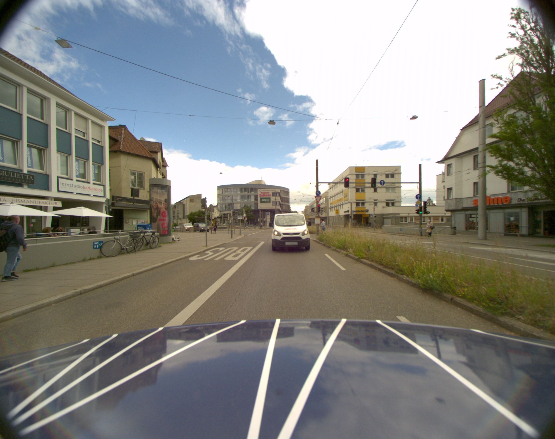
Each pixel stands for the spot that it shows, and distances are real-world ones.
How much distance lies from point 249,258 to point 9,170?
14005 millimetres

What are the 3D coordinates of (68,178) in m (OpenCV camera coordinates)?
(-14.49, -3.01, 13.46)

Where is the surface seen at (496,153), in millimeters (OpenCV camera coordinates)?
(14199, -4431, 12731)

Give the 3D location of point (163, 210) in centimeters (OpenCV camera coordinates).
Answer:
(-848, -83, 1434)

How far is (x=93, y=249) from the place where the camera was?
305 inches

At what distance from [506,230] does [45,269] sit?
32.1m

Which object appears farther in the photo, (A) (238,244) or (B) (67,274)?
(A) (238,244)

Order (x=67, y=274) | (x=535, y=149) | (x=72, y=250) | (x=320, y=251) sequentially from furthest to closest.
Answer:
(x=535, y=149) > (x=320, y=251) > (x=72, y=250) > (x=67, y=274)

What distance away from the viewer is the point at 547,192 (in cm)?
1163

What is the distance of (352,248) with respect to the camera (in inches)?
323

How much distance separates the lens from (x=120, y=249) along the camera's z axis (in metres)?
8.45

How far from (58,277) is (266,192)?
7080cm

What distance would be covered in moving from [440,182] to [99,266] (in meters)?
72.3

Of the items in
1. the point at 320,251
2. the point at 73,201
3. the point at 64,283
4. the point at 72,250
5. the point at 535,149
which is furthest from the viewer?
the point at 73,201

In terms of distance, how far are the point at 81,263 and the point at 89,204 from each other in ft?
40.5

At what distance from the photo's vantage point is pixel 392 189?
4751 cm

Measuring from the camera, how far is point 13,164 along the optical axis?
11.0m

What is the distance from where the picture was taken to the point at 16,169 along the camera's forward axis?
10.9 metres

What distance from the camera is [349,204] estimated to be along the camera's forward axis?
4814cm

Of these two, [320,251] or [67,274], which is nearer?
[67,274]

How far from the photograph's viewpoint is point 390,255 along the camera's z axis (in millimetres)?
7025

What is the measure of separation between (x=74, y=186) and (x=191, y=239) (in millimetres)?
9068

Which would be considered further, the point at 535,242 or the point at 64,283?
the point at 535,242
